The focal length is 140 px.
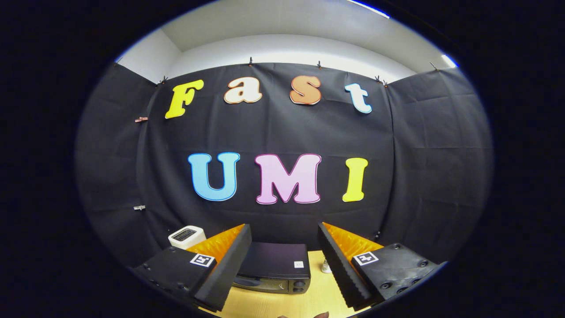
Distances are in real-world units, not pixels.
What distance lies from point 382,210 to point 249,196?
0.97m

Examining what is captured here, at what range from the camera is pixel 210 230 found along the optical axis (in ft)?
2.63

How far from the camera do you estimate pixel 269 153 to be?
83.6 centimetres

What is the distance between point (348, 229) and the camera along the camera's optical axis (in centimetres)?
84.7

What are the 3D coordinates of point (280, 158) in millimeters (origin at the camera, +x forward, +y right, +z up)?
(838, -34, 40)

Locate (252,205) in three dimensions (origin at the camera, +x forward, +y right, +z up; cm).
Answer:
(82.5, -20.3, -28.2)

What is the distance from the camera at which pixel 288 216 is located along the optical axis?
83.1 cm

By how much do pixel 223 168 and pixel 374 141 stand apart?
1.03 m

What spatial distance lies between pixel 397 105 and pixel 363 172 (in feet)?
2.45

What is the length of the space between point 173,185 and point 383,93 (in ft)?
6.01

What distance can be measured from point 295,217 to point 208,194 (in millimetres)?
574

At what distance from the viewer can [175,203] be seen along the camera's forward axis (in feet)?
2.47

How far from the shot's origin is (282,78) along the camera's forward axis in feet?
2.74

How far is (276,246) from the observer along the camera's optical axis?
19.57 inches

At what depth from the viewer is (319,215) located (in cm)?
84.0

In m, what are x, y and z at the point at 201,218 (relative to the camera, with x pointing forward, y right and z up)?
(0.799, -0.582, -0.419)

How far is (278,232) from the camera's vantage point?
0.82 m

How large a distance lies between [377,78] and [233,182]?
1.54 metres
